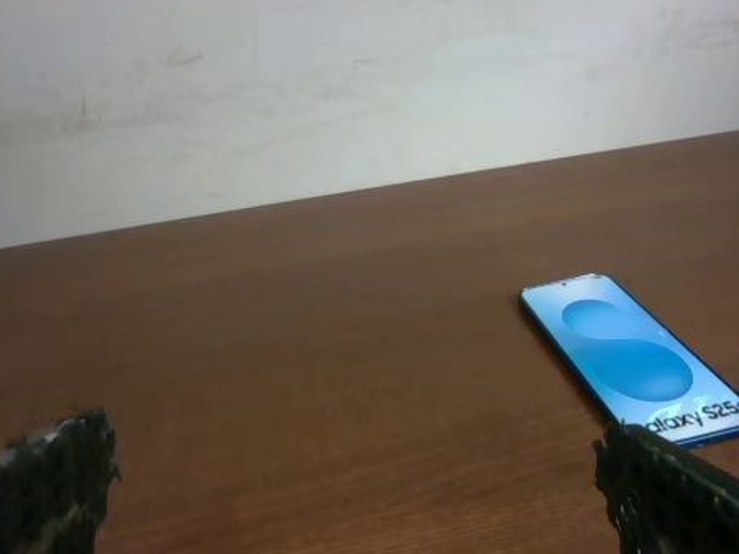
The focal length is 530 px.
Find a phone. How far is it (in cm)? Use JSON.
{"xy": [657, 390], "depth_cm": 31.3}
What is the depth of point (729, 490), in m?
0.068
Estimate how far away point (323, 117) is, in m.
0.590
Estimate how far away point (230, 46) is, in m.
0.540
